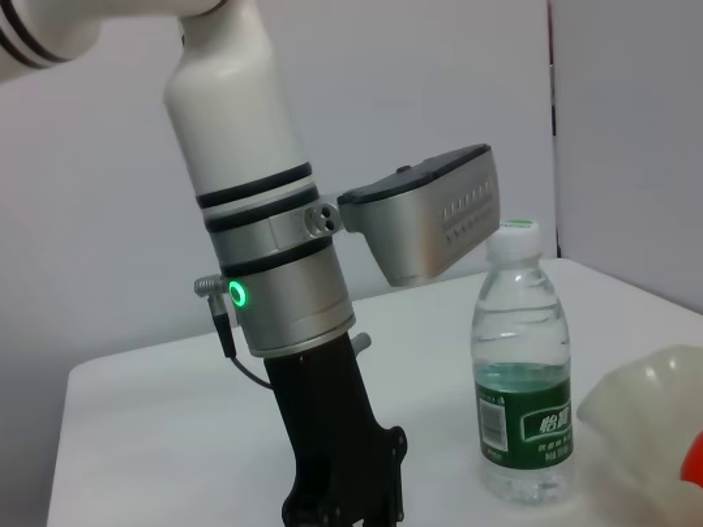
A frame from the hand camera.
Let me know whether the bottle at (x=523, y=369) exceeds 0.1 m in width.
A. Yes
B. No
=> B.
